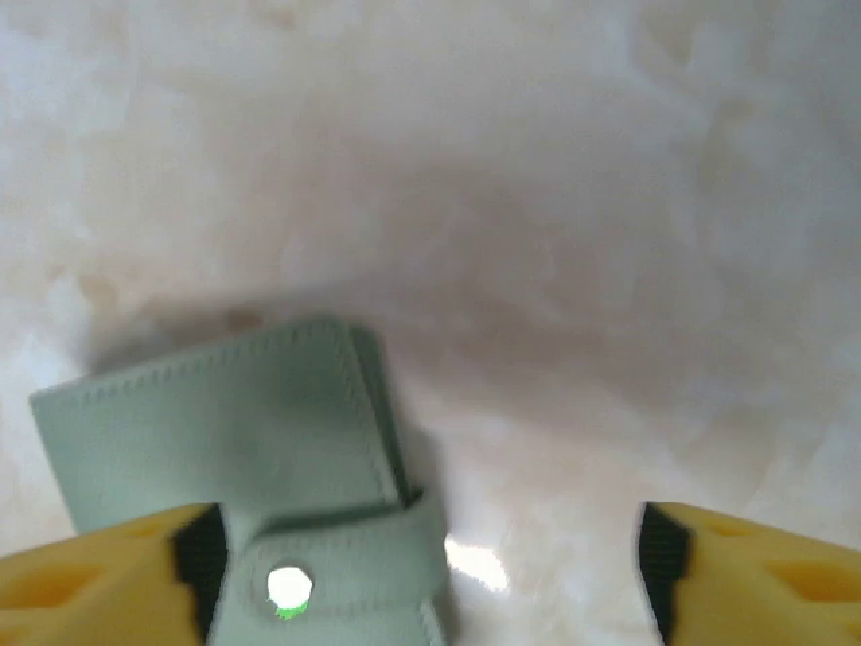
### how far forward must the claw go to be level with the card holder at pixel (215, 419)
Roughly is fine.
approximately 3 cm

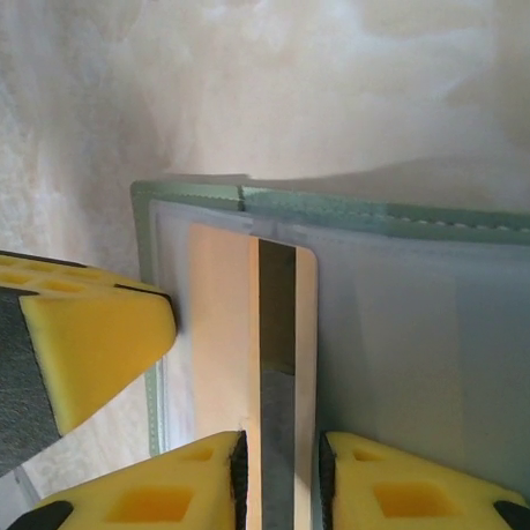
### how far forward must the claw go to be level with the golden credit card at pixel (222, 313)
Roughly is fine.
approximately 3 cm

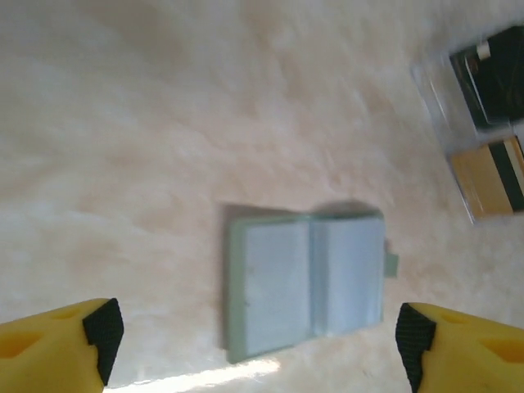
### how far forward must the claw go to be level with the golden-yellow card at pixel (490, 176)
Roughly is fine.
approximately 23 cm

